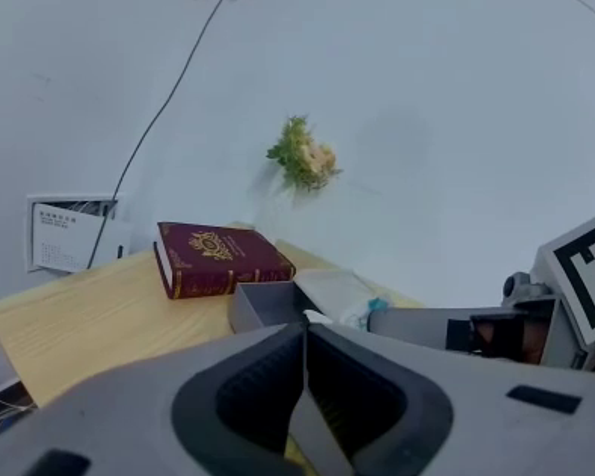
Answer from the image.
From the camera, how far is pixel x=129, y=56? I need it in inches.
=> The camera is 17.0 inches from pixel x=129, y=56.
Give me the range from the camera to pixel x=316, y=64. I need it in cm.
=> It's roughly 53.7 centimeters from the lens.
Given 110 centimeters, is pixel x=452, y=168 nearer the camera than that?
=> Yes.
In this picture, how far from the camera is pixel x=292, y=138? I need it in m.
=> The camera is 0.468 meters from pixel x=292, y=138.
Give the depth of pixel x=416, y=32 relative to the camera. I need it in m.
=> It's 0.454 meters away.
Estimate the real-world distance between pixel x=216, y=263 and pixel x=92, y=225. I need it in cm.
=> It comes to 46.8 centimeters.
